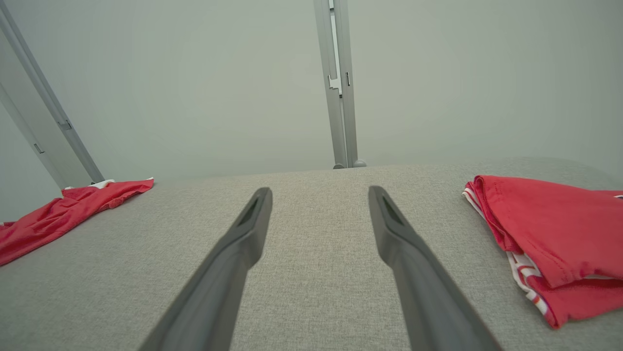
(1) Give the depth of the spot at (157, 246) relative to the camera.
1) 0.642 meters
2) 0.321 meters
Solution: 2) 0.321 meters
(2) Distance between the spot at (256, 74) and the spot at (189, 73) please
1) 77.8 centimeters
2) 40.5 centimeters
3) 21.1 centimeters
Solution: 3) 21.1 centimeters
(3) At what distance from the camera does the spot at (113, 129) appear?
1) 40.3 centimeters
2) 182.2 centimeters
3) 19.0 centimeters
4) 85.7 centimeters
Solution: 4) 85.7 centimeters
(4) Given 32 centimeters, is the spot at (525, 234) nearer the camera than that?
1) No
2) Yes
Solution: 2) Yes
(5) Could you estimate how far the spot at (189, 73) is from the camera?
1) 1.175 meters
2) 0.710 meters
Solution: 2) 0.710 meters
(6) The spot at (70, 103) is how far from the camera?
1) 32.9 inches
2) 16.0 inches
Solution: 1) 32.9 inches
